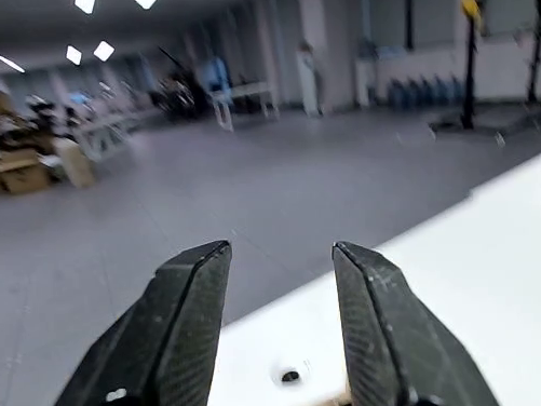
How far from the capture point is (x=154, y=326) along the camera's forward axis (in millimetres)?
60

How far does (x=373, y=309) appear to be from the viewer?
0.062 m

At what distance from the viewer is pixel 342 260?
0.279 feet

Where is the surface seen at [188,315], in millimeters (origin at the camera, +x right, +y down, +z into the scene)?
(-16, 23, 65)

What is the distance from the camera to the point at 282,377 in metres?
0.435

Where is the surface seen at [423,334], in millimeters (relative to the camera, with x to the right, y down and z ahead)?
(28, 24, 56)

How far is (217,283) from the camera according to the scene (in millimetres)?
83

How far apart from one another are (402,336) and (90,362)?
5.4cm

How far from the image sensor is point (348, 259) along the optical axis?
0.262ft

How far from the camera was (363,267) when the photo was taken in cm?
7.2

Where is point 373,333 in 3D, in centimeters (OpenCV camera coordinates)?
(2.0, 2.5, 6.0)

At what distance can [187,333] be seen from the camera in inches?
2.49

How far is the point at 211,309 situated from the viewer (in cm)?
7.7
